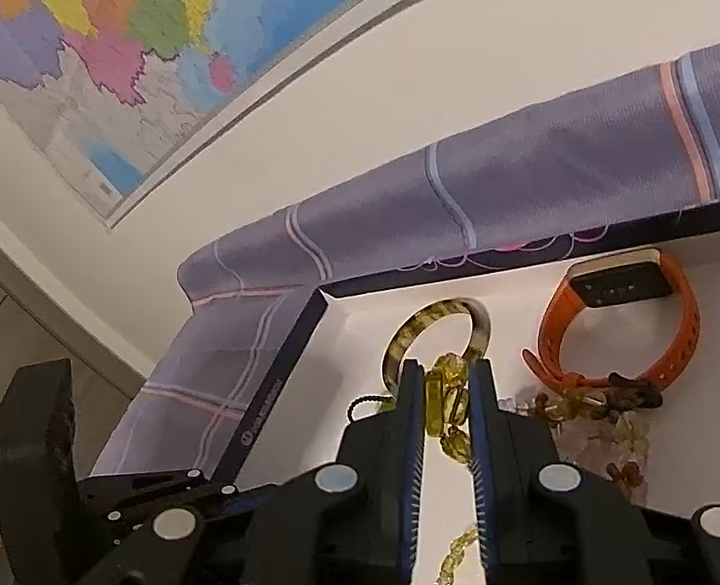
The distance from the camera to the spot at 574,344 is 20.9 centimetres.
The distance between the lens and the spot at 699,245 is 17.5 centimetres.
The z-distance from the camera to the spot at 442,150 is 33.3 centimetres.
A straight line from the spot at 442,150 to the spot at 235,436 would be 22.5 centimetres long.
